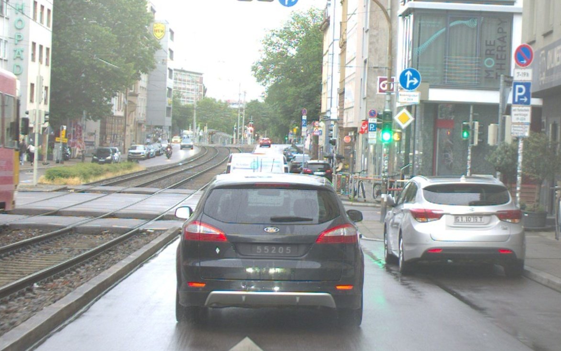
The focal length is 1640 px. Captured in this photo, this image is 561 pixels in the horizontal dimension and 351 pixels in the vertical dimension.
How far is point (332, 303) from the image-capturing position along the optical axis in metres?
14.6

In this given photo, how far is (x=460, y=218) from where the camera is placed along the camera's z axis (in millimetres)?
23474

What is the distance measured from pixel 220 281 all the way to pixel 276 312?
1.92 feet

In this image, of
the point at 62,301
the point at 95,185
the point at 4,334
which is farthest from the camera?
the point at 95,185

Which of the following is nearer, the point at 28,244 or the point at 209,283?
the point at 209,283

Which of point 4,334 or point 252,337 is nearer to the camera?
point 4,334

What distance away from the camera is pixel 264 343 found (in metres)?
14.8

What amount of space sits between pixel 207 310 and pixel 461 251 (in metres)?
9.19

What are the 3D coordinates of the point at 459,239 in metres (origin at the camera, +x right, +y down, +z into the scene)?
(2.55, 0.92, 23.39)

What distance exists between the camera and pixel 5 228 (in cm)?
3586

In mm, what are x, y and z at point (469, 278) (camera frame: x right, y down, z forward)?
(2707, 1465, 23489)

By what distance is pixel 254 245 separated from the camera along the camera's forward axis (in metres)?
14.7

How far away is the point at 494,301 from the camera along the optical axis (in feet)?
76.7

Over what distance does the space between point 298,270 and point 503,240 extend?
9.25m

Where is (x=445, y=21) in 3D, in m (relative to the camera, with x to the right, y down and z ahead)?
(6.17, -5.71, 61.32)

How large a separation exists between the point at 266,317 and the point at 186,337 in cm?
111

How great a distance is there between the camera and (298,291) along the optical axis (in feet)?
48.0

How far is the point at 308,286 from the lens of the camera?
1461 cm

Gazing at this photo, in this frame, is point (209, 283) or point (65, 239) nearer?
point (209, 283)

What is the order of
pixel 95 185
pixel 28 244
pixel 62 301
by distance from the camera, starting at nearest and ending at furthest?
pixel 62 301 → pixel 28 244 → pixel 95 185

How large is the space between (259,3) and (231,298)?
29312mm

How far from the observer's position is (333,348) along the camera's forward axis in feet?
46.7

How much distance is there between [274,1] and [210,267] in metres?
29.4
